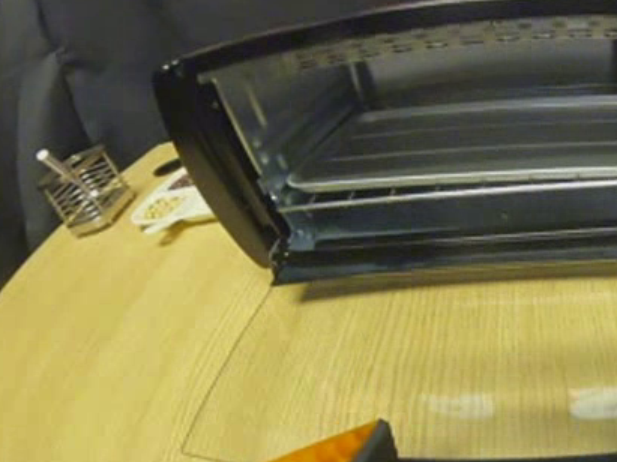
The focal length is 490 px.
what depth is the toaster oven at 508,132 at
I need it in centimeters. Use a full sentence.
Measured from the camera, the toaster oven at 508,132 is 30.6 cm away.
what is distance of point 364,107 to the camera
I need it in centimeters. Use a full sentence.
Measured from the camera, point 364,107 is 42.9 cm away.
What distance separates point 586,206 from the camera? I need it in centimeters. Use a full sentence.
Seen from the camera, point 586,206 lies at a depth of 23.6 cm.
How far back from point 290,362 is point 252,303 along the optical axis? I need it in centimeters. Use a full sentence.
The difference in camera distance, point 252,303 minus point 290,362, is 6.5 cm.
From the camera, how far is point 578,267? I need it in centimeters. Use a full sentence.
Point 578,267 sits 25.8 cm from the camera.
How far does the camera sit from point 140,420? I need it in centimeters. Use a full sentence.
The scene depth at point 140,420 is 28.5 cm.
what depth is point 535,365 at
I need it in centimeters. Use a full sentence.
In camera coordinates, point 535,365 has a depth of 21.1 cm.
